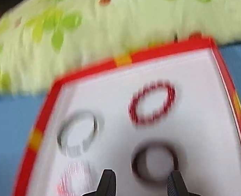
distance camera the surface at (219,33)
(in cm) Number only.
27.1
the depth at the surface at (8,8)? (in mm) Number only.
878
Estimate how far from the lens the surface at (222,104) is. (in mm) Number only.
228
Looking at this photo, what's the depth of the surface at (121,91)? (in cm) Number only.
30.7
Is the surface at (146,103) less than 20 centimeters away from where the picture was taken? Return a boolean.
False
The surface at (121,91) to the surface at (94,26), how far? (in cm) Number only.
11.1
